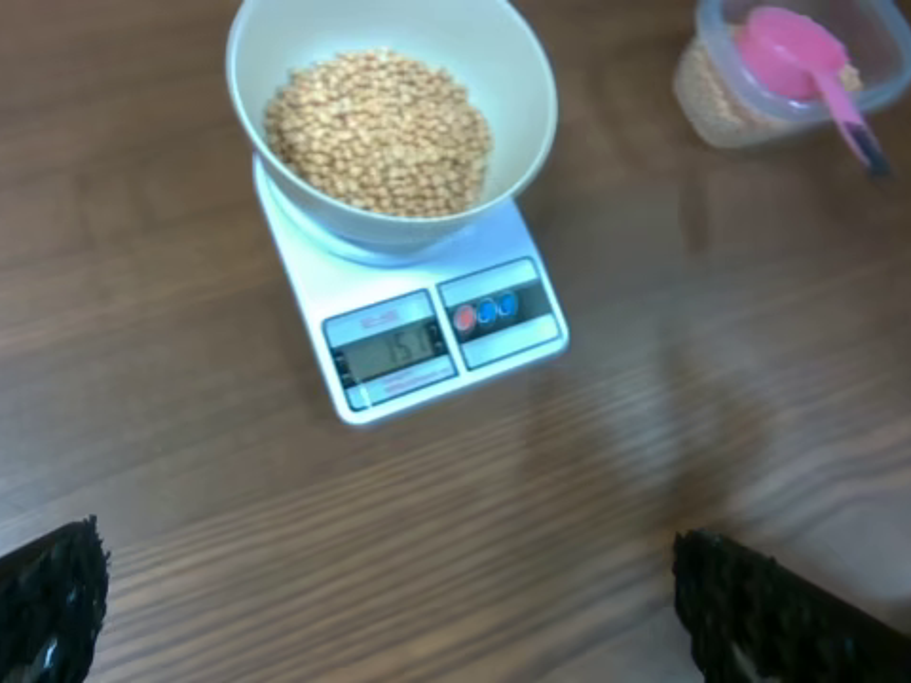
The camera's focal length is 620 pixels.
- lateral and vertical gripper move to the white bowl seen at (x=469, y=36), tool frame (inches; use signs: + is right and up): (+1.5, +2.9)
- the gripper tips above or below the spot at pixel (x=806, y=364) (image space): below
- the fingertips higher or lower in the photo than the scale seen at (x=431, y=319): lower
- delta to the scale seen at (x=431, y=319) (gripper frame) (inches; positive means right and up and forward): (+0.6, -3.0, +10.3)
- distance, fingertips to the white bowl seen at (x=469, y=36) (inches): 13.5
